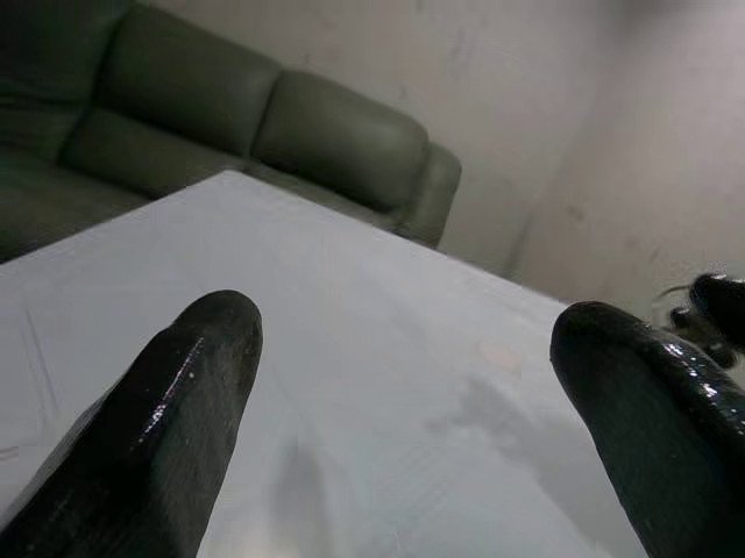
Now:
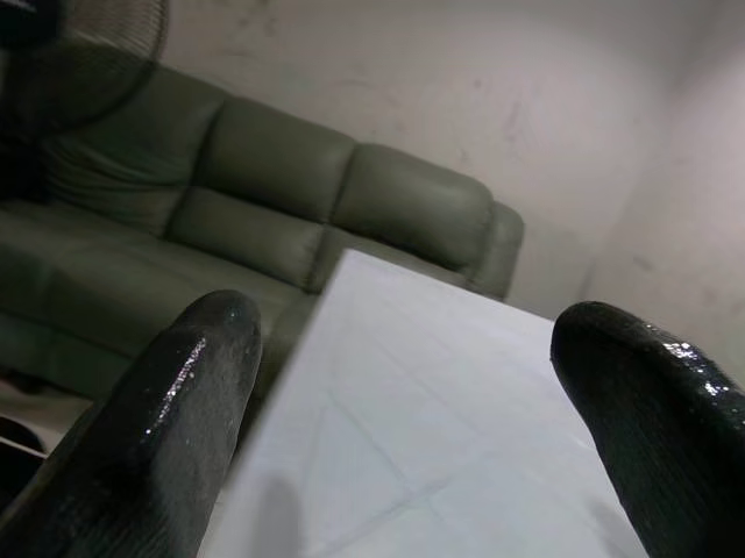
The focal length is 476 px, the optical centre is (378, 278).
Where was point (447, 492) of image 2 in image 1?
hidden
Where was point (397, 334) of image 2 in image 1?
[255, 261]
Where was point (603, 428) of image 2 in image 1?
on the gripper
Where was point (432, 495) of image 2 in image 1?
hidden
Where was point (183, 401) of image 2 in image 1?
on the gripper
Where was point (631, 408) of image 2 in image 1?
on the gripper
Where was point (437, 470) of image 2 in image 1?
hidden
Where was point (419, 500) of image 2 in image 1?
hidden
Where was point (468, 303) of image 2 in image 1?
[370, 239]
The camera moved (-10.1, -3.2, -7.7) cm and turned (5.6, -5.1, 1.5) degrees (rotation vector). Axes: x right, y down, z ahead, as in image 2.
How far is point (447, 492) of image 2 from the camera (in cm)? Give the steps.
Match in image 1: hidden, so can't triangulate
Estimated depth ≈ 29.6 cm
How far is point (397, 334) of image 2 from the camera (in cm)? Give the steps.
Match in image 1: (255, 261)
Lens distortion: small
Corrected for the turn = (255, 261) rotated by (-5.6, 5.1, -1.5) degrees = (299, 310)
Shift in x = 299 - 397 = -98 px
Pixels from centre = 299 - 378 = -79 px
Depth = (focal length × move right - pixels from centre × move ahead) / shift = (476 × (-10.1) - (-79) × (-7.7)) / (-98) = (-4807.6 - 608.3) / (-98) = -5415.9 / (-98) = 55.3 cm
